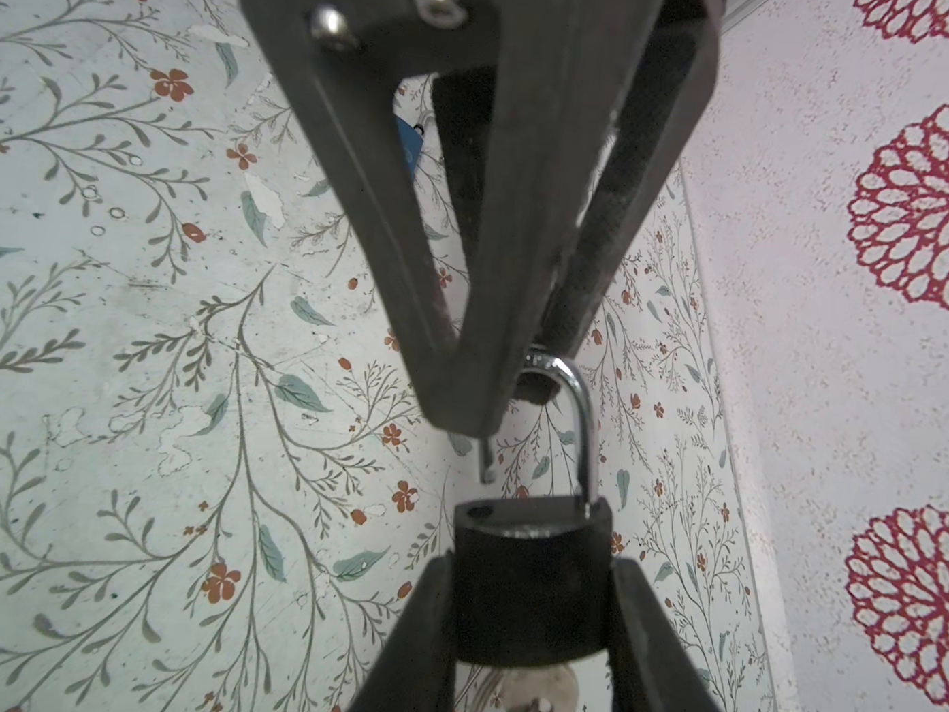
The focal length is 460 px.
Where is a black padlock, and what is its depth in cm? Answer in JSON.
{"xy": [532, 547], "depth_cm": 8.5}
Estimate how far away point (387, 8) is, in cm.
6.4
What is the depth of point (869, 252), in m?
0.528
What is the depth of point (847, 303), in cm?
53.8
